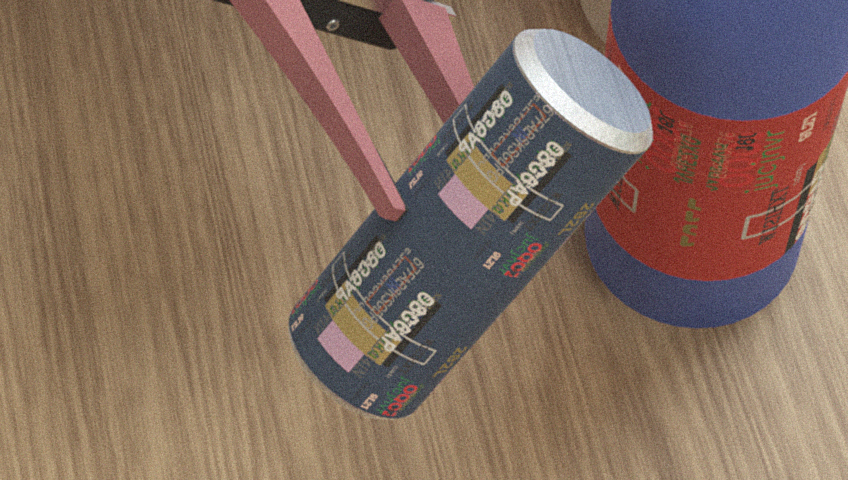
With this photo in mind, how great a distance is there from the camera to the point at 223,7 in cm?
100.1

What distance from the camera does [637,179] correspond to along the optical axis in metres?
0.849

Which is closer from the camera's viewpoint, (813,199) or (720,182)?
(720,182)

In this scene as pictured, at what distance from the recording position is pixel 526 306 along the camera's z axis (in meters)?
0.929

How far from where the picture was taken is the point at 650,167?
83.5 cm

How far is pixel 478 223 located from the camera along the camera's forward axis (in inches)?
27.84

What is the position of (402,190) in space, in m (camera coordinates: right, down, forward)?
(-0.007, -0.016, 0.726)

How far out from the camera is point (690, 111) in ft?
2.597

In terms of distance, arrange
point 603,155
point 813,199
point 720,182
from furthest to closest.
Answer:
1. point 813,199
2. point 720,182
3. point 603,155

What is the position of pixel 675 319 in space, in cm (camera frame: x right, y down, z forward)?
(10.0, 3.2, 92.0)

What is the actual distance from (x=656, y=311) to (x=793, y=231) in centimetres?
6.9

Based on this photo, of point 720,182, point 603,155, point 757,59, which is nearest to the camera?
point 603,155

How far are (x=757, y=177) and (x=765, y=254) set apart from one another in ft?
0.213

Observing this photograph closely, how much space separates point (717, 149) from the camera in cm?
80.7

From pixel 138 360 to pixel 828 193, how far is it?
0.290 metres

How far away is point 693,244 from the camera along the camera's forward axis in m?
0.866

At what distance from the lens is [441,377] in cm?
75.1

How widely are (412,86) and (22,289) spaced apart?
185 mm

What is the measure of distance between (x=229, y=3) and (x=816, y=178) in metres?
0.229

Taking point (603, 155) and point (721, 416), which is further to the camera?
point (721, 416)

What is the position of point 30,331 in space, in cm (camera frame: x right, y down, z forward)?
(-15.7, 3.7, 92.4)

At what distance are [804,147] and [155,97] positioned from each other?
0.972 ft
